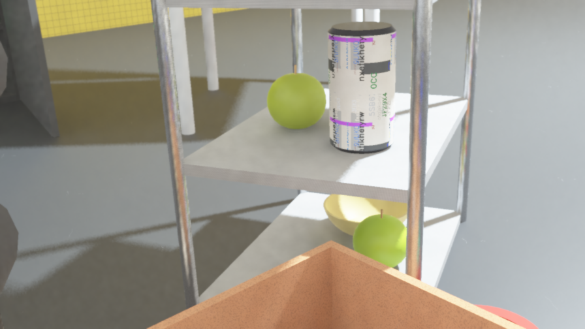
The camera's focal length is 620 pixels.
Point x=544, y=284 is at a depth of 70.6 centimetres.
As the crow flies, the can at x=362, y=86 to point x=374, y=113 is 3.0 centimetres.
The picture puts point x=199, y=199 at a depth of 96.9 centimetres.
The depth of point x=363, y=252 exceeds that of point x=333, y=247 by 14.9 centimetres.
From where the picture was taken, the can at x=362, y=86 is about 59.2 centimetres away.
